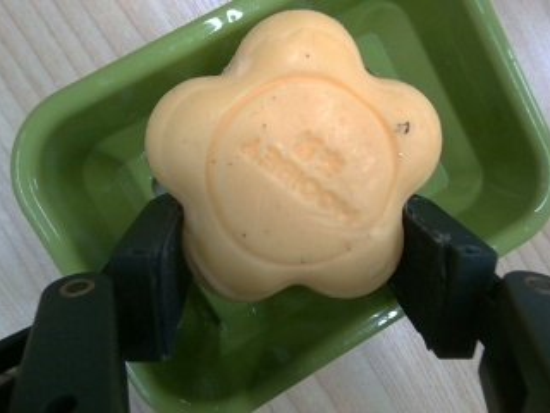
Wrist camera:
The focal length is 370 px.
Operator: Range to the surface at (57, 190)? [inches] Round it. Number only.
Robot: 3
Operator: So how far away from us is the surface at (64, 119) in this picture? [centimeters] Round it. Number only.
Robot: 8
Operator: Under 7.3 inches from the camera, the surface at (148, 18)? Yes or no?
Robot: yes
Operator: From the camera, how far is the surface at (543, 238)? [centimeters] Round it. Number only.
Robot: 14
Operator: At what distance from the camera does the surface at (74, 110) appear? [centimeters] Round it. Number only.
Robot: 8
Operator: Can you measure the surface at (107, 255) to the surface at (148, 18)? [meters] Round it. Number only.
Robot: 0.08
